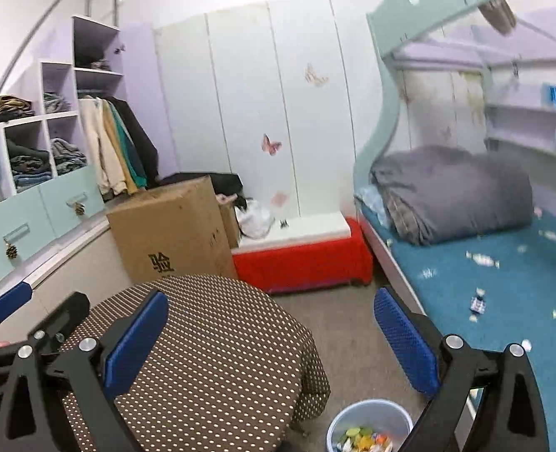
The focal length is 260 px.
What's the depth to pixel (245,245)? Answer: approximately 146.8 centimetres
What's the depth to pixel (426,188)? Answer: approximately 102.7 centimetres
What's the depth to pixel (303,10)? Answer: approximately 117.8 centimetres
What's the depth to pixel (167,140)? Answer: approximately 147.8 centimetres
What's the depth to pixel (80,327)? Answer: approximately 45.2 centimetres
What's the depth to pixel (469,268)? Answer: approximately 80.3 centimetres
